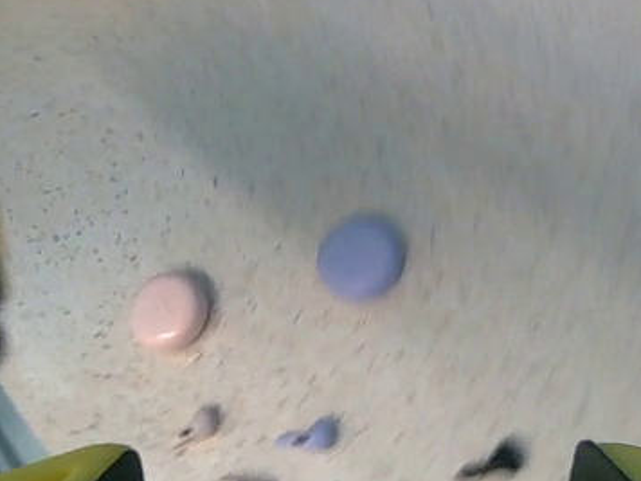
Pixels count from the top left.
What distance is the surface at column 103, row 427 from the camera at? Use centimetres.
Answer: 43.0
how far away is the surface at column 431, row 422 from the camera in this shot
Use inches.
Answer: 14.6
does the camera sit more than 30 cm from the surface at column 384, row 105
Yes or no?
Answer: yes
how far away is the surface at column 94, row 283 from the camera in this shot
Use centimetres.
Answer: 47.5
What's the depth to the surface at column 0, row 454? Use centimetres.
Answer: 44.9
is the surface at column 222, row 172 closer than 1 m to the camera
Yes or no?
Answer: yes
